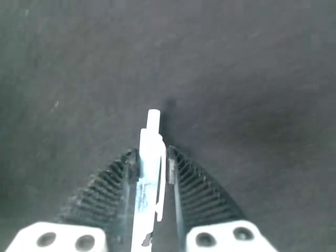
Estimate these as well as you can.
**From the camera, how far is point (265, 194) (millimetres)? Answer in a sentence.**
The z-distance from the camera to point (265, 194) is 146 mm.

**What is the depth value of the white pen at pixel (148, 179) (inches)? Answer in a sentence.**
In this image, the depth of the white pen at pixel (148, 179) is roughly 4.9 in.

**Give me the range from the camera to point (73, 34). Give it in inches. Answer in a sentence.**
Along the camera's viewing axis, point (73, 34) is 4.4 in out.

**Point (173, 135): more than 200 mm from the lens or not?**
No.

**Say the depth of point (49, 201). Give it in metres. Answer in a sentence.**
Point (49, 201) has a depth from the camera of 0.167 m.

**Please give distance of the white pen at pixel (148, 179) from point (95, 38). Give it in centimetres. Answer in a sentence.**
Measured in 3D, the distance from the white pen at pixel (148, 179) to point (95, 38) is 7.4 cm.

